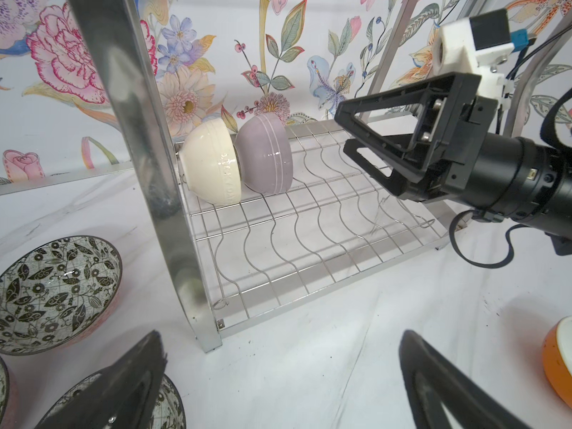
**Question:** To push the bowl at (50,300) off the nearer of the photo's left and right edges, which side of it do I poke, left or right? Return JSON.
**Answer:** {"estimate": "right"}

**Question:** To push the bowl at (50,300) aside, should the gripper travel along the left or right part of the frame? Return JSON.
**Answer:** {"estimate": "left"}

